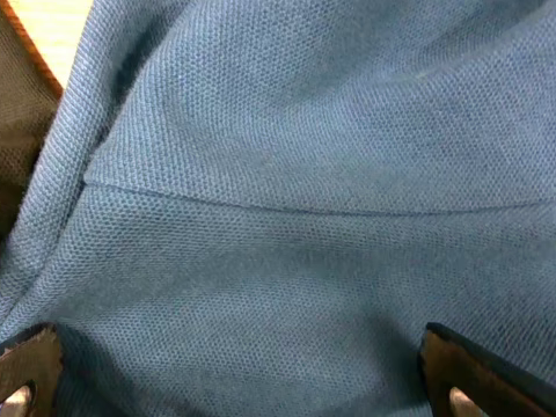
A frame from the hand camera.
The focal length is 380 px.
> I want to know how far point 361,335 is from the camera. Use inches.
4.2 inches
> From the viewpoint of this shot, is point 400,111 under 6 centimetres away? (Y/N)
N
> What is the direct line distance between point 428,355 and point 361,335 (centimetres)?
1.8 centimetres
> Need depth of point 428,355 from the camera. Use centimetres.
9.5 centimetres
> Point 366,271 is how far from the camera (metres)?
0.109 metres
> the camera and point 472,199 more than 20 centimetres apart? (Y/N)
N
